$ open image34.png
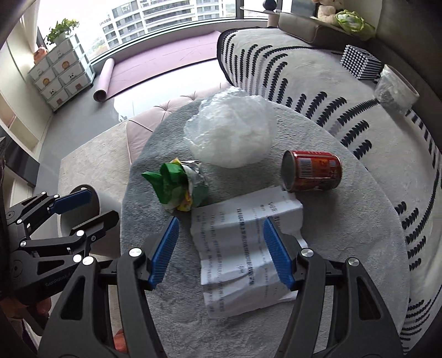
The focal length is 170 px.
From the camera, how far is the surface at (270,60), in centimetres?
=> 49.9
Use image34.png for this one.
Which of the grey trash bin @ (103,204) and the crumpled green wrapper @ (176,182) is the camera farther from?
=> grey trash bin
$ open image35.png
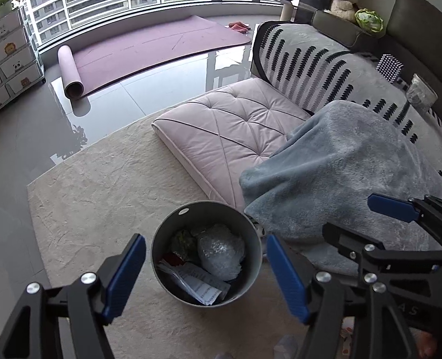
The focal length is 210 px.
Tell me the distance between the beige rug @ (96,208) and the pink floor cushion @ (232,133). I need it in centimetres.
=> 59.8
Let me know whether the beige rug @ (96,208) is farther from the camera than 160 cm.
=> No.
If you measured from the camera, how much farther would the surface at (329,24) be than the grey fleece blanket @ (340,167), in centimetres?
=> 37.7
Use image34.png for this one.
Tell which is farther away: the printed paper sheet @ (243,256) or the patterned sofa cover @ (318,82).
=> patterned sofa cover
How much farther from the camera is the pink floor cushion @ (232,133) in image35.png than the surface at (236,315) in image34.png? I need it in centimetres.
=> 61.4
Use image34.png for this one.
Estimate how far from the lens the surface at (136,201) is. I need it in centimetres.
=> 26.4
